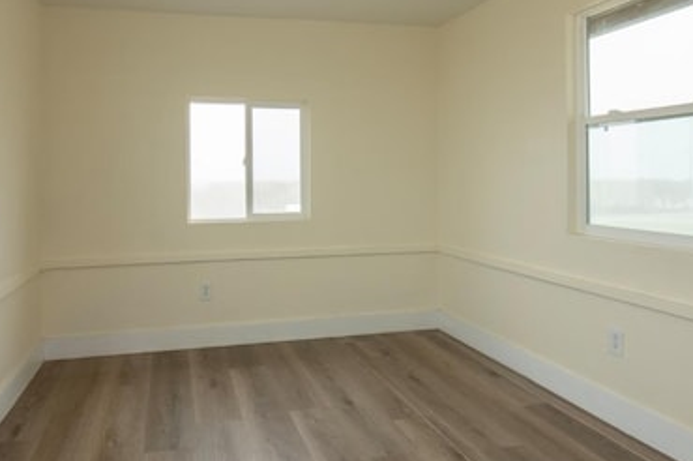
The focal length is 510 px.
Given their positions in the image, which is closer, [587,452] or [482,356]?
[587,452]

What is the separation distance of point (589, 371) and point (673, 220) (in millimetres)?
922

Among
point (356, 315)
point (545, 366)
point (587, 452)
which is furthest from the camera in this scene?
point (356, 315)

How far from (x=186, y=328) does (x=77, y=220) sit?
110 cm

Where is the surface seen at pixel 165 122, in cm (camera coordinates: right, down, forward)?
(-133, -79, 353)

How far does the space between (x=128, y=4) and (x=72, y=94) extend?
2.44ft

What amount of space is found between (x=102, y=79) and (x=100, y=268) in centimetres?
135

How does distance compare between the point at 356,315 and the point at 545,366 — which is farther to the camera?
the point at 356,315

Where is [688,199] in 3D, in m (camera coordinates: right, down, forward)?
(1.54, -0.16, 2.45)

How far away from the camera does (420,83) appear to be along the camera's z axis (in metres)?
4.15

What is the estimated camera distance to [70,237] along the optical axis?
3.42 m

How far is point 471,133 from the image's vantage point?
3.82 meters

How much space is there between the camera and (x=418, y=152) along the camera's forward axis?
421 cm

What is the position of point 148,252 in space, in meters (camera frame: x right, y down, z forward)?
(-1.44, 0.15, 3.59)

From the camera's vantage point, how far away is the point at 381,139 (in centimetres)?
410

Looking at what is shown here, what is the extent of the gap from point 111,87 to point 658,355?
358cm

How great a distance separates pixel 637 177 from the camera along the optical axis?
270 cm

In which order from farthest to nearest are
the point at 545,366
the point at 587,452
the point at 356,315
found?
the point at 356,315
the point at 545,366
the point at 587,452

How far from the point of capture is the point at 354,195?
4078 mm

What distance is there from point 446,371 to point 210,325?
169 cm

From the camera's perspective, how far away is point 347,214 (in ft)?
13.4

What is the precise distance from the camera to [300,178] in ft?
13.2
